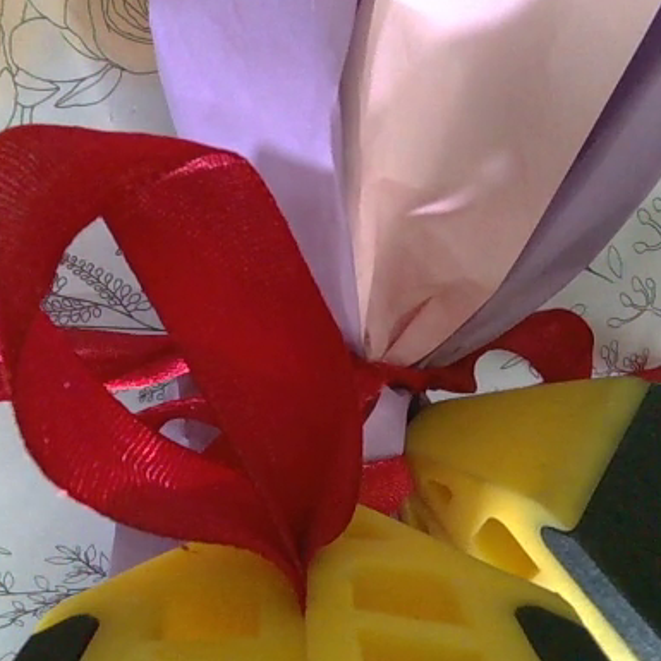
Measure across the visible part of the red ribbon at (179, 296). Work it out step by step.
Physical size ≈ 4.0 cm
Opposite edges: (106, 512), (229, 153)
Size in the image = √((229 − 106)² + (512 − 153)²) = 379 px
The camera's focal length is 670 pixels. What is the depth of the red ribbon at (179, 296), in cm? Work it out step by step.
Depth = focal length × physical size / size in the image = 670 × 4.0 / 379 = 7.1 cm
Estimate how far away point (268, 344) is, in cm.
7.5
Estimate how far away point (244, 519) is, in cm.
7.4
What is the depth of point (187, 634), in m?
0.064
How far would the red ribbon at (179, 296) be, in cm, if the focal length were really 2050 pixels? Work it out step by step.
Depth = focal length × physical size / size in the image = 2050 × 4.0 / 379 = 21.6 cm
